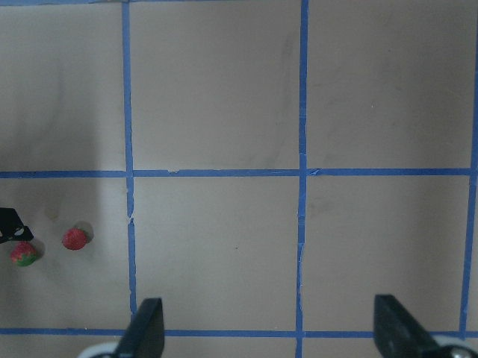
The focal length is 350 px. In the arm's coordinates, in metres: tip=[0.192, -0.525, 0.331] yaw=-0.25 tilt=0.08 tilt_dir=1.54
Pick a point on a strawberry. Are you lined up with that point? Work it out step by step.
Strawberry: at (24, 255)
Going straight down, the gripper lands at: (255, 213)
Offset right in the image: about -0.321 m
Offset up in the image: about -0.047 m
Image right, in the arm's axes = (cos(yaw), sin(yaw)) = (cos(-0.25), sin(-0.25)) = (0.969, -0.247)
Image up, in the arm's axes = (-sin(yaw), cos(yaw)) = (0.247, 0.969)
Move = offset right * image right + offset up * image up = -0.321 * (0.969, -0.247) + (-0.047) * (0.247, 0.969) = (-0.323, 0.034) m
New position = tip + move = (0.192, -0.525) + (-0.323, 0.034) = (-0.131, -0.491) m
Length of the move = sqrt((-0.323)^2 + 0.034^2) = 0.325 m
Lined up (within 0.02 m)? 0.325 >= 0.02, so no
